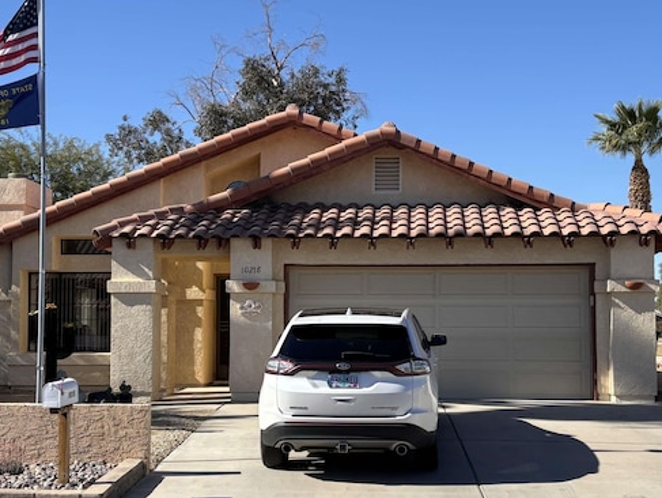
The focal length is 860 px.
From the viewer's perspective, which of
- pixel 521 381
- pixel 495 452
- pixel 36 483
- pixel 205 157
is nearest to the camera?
pixel 36 483

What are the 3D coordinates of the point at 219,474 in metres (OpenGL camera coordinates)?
(-1.18, -2.38, -9.08)

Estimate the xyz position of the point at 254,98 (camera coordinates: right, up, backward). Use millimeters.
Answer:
(-3018, 5955, -34393)

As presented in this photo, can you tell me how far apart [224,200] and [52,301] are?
5.04 meters

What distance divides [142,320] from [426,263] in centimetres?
475

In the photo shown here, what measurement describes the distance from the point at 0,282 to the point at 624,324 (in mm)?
11993

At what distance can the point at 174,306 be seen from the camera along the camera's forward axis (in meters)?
16.7

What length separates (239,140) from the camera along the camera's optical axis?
56.3 ft

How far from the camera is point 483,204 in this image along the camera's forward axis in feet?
49.9

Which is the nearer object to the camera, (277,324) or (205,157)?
(277,324)

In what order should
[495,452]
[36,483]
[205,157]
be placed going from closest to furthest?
[36,483]
[495,452]
[205,157]

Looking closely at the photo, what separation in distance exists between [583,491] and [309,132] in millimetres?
10895

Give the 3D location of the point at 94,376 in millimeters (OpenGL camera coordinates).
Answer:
(-4708, -2530, -17125)

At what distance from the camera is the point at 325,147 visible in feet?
58.4

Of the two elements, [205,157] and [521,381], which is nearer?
[521,381]

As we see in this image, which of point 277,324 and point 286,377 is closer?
point 286,377

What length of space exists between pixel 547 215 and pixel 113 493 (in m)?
8.90

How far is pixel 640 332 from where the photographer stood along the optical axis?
13590 millimetres

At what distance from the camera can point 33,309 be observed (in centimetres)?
1756

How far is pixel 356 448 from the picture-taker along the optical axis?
8.42m

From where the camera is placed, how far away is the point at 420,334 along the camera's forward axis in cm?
979

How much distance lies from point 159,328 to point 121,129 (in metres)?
24.8

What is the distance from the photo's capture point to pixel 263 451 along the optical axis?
910 centimetres
